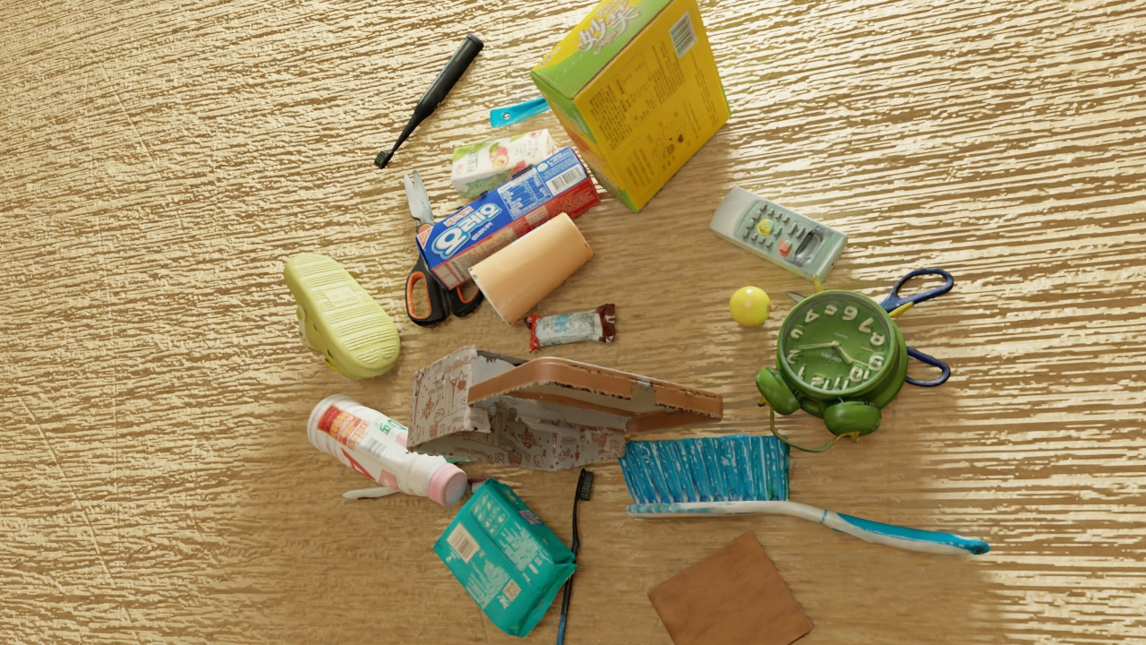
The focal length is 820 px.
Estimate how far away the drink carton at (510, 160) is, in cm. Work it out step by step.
Opposite edges: (451, 183), (548, 129)
Real size across the view ≈ 13.2 cm
Size in pixels = sqrt((548 - 451)^2 + (183 - 129)^2) = 111 px
Depth = focal length * real size / size in pixels = 820 * 13.2 / 111 = 97.5 cm
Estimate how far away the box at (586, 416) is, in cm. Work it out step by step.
Opposite edges: (414, 376), (722, 418)
Real size across the view ≈ 27.2 cm
Size in pixels = sqrt((722 - 414)^2 + (418 - 376)^2) = 311 px
Depth = focal length * real size / size in pixels = 820 * 27.2 / 311 = 71.7 cm
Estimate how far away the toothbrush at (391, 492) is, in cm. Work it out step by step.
Opposite edges: (343, 497), (481, 485)
Real size across the view ≈ 14.9 cm
Size in pixels = sqrt((481 - 343)^2 + (497 - 485)^2) = 139 px
Depth = focal length * real size / size in pixels = 820 * 14.9 / 139 = 87.9 cm
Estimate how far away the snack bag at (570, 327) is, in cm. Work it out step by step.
Opposite edges: (530, 334), (616, 321)
Real size across the view ≈ 9.3 cm
Size in pixels = sqrt((616 - 530)^2 + (334 - 321)^2) = 87 px
Depth = focal length * real size / size in pixels = 820 * 9.3 / 87 = 87.7 cm
